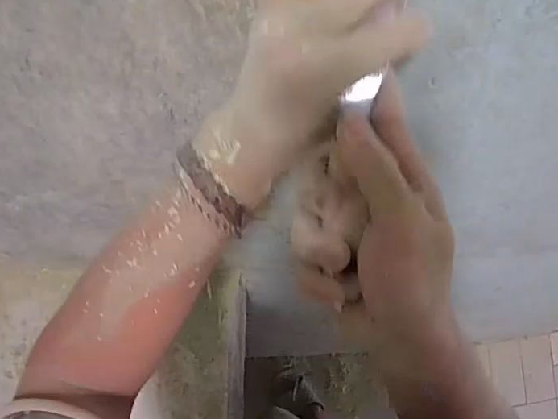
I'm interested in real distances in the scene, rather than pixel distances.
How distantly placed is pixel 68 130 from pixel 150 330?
21.1cm

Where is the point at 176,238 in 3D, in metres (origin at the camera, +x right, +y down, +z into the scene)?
(-0.059, 0.017, 0.282)

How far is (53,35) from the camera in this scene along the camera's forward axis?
0.305 metres

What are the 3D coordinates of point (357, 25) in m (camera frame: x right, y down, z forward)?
(0.039, -0.088, 0.227)

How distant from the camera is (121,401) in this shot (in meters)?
0.308

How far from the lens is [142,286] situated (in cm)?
28.5

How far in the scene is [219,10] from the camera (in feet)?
0.967

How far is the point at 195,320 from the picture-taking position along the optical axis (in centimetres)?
69.9

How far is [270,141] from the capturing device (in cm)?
26.6

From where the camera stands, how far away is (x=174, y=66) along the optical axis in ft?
1.111

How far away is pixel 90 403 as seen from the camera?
0.930ft

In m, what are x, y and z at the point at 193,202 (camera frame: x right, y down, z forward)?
(-0.049, -0.004, 0.280)

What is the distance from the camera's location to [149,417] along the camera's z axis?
62.3cm
